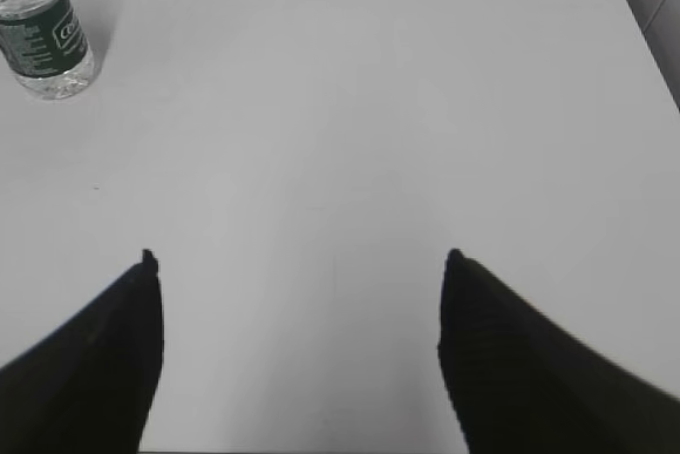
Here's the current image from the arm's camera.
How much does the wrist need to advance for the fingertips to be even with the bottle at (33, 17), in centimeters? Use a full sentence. Counting only the direction the gripper points, the bottle at (33, 17) is ahead of the jaw tips by 29.9 cm.
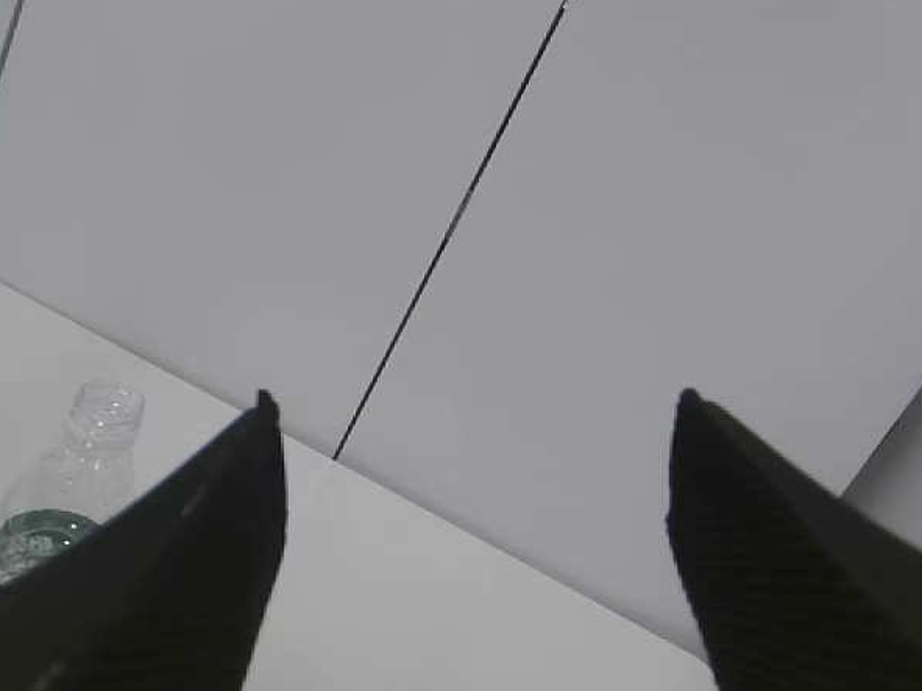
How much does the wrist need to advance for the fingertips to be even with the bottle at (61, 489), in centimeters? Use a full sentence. Counting only the direction the gripper points, the bottle at (61, 489) is ahead of the jaw tips by 19.3 cm.
